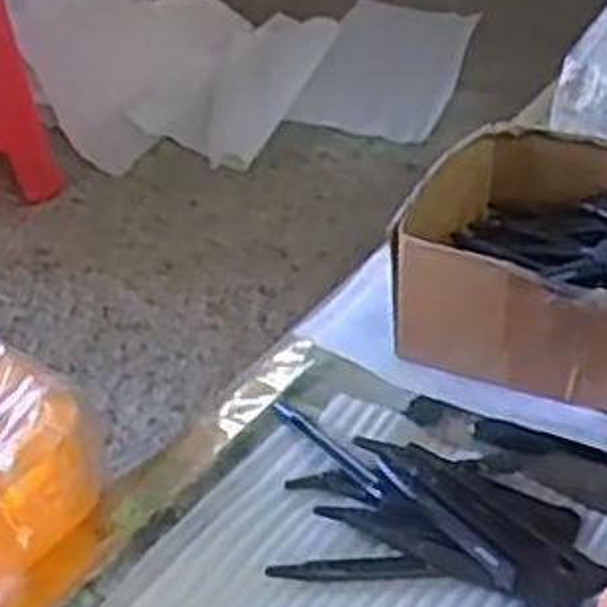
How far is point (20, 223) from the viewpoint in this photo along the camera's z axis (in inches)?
59.22

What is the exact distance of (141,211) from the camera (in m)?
1.524

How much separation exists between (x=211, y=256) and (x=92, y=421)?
1.028 feet

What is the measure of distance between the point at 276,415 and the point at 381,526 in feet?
0.289

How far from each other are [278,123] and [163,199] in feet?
0.696

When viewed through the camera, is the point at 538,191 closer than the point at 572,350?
No

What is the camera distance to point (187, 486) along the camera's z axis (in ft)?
1.612

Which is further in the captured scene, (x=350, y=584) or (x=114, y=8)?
(x=114, y=8)

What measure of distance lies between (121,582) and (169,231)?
1.087 meters

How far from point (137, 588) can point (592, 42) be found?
0.373m

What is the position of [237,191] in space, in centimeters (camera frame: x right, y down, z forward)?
(-8.9, -14.6, 156.3)

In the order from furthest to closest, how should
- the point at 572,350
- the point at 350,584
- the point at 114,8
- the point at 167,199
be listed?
the point at 114,8 > the point at 167,199 > the point at 572,350 > the point at 350,584

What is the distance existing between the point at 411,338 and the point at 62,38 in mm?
1239

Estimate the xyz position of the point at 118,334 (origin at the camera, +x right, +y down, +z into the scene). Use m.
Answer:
(-0.217, 0.037, 1.355)

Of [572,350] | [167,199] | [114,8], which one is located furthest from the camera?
[114,8]

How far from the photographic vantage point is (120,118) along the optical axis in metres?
1.662

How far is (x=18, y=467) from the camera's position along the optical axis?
45.4 cm

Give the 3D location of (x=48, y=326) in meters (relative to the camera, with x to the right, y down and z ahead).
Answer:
(-0.300, 0.027, 1.360)

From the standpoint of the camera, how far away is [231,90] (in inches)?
67.21

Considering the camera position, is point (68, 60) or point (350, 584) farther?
point (68, 60)

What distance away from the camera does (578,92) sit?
2.031ft

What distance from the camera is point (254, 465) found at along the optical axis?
500 millimetres

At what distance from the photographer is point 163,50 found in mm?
1727
